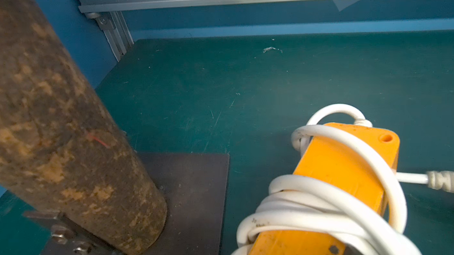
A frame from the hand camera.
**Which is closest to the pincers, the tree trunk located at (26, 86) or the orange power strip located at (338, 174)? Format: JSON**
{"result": "orange power strip"}

